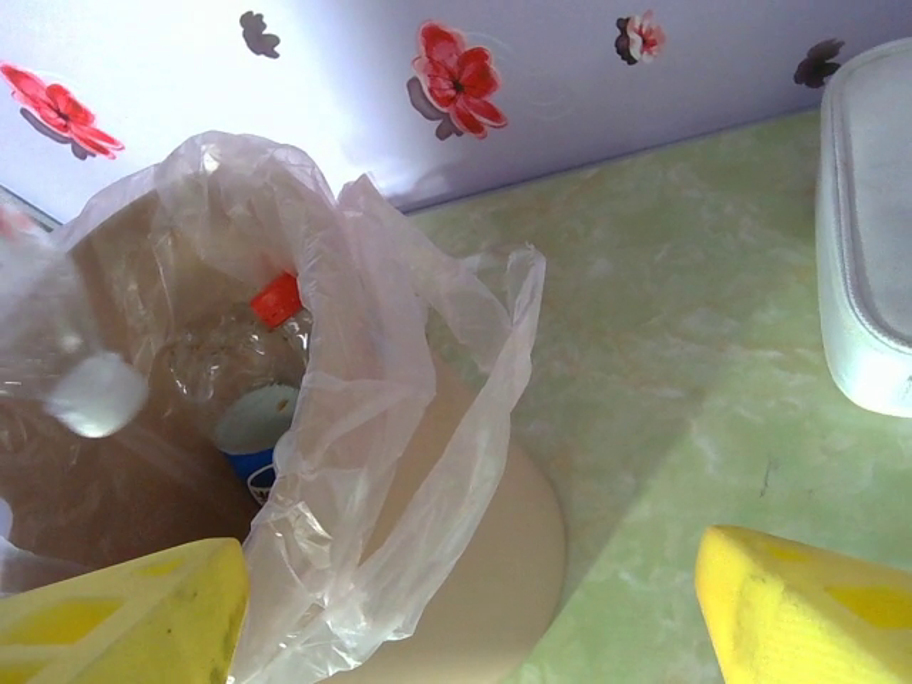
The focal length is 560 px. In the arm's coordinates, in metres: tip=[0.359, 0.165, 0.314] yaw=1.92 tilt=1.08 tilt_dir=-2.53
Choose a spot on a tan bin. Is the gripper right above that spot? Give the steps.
Tan bin: at (485, 570)
Going straight down, the gripper lands at: (703, 660)
Offset right in the image ≈ -0.077 m
Offset up in the image ≈ 0.035 m
Image right, in the arm's axes = (cos(yaw), sin(yaw)) = (cos(1.92), sin(1.92)) = (-0.342, 0.940)
Image up, in the arm's axes = (-sin(yaw), cos(yaw)) = (-0.940, -0.342)
Move = offset right × image right + offset up × image up = -0.077 × (-0.342, 0.940) + 0.035 × (-0.940, -0.342) = (-0.007, -0.084) m
Target = tip + move = (0.359, 0.165) + (-0.007, -0.084) = (0.352, 0.081) m
Length of the move = √((-0.007)² + (-0.084)²) = 0.084 m
Lined up (within 0.02 m)? 0.084 ≥ 0.02, so no
